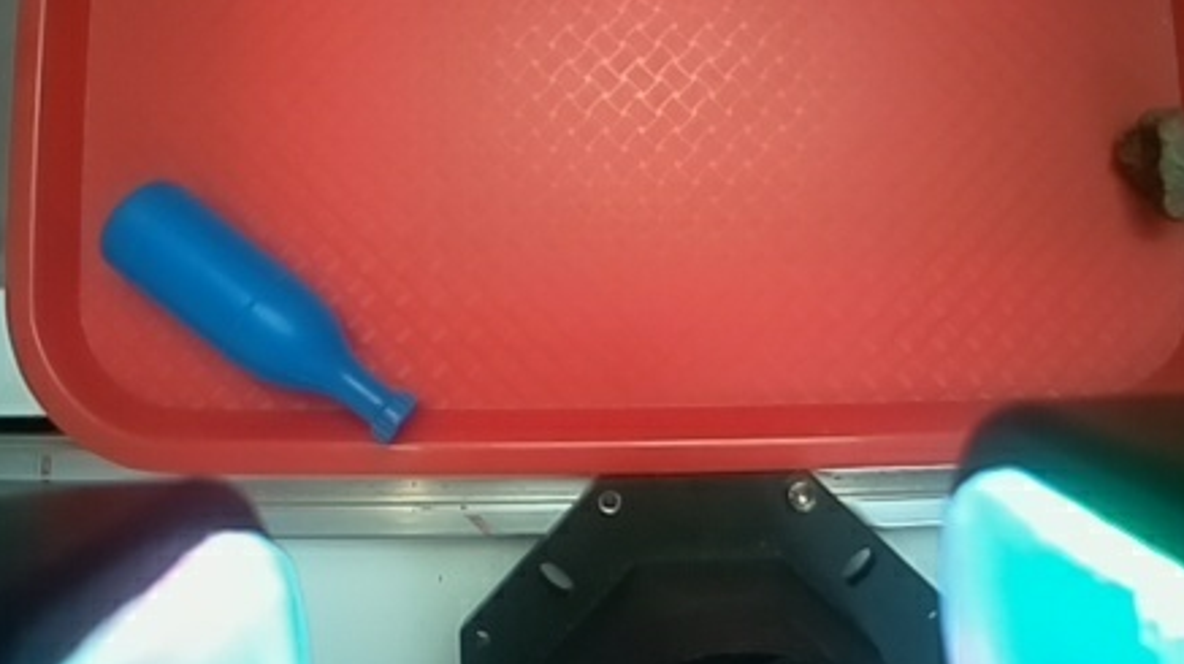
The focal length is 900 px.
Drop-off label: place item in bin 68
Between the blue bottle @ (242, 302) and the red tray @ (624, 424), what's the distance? 12.4 centimetres
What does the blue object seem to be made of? Smooth plastic
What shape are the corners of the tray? The tray's corners are rounded.
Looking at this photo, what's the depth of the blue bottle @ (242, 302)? 27.2 centimetres
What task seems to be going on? Possibly picking items from a tray
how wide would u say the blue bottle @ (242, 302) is 3.4 centimetres
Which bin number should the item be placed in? Bin 68
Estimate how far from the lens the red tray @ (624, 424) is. 28.3 centimetres
